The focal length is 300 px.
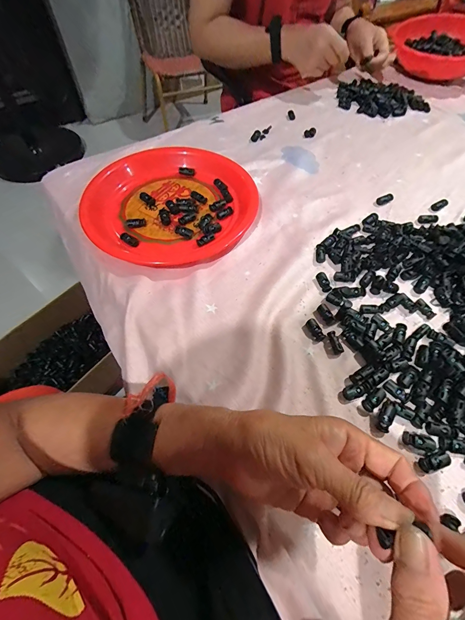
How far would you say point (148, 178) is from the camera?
19.47 inches

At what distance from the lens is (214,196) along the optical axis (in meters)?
0.482

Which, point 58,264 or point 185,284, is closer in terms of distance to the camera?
point 185,284

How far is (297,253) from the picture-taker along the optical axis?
419 millimetres

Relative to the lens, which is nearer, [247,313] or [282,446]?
[282,446]

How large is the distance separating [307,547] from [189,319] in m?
0.249

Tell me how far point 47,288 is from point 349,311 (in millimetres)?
1454

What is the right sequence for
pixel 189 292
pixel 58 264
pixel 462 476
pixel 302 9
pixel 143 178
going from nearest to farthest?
pixel 462 476
pixel 189 292
pixel 143 178
pixel 302 9
pixel 58 264

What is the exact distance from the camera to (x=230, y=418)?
21.5 cm

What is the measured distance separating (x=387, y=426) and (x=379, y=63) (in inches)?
30.85

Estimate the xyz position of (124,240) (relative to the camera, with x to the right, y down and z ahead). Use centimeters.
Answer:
(-15.4, -10.0, 42.1)

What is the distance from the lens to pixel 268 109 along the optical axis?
0.619 m

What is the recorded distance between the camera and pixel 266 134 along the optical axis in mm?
578

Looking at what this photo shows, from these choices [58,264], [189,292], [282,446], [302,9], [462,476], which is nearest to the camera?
[282,446]

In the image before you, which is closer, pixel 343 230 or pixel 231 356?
pixel 231 356

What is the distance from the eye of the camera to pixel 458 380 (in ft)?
0.999

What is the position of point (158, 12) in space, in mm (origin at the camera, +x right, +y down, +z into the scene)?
(-307, -1230, 1221)

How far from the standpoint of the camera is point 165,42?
129.0cm

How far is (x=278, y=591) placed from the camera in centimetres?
25.8

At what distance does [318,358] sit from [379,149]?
455 mm

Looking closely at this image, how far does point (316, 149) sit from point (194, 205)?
27.4cm

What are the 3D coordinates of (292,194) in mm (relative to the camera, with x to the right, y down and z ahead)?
(98, -189, 486)

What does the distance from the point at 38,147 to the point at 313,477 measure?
63.26 inches
